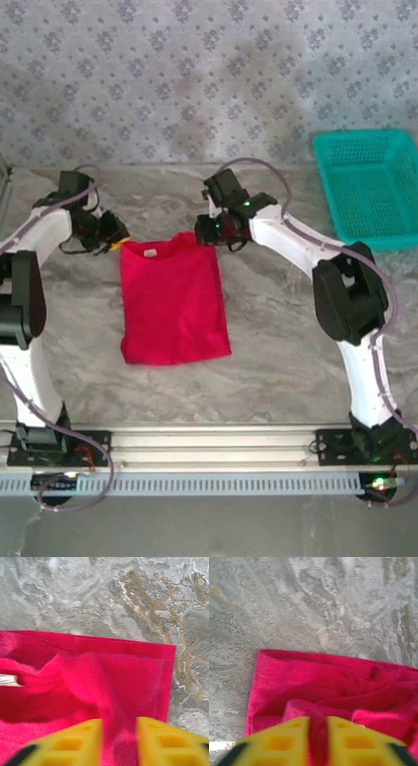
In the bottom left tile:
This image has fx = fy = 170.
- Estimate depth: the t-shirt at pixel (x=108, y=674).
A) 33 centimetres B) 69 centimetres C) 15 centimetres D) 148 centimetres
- C
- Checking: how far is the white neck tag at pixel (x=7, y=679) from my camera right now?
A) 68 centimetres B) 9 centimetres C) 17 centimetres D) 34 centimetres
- C
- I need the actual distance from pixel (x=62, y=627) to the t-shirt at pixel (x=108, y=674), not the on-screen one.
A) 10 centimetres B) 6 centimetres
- A
